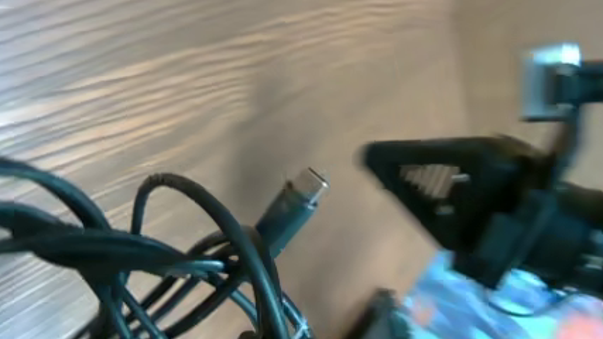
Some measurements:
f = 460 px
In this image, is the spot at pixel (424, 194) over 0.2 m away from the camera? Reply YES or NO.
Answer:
YES
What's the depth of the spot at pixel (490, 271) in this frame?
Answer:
I'd estimate 25.1 cm.
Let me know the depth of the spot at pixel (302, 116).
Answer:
Its depth is about 48.9 cm.
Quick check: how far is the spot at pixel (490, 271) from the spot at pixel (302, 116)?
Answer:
Best guess: 28.2 cm.
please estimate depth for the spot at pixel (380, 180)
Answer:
About 29.9 cm.
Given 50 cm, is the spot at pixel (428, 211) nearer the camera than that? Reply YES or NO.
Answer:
YES
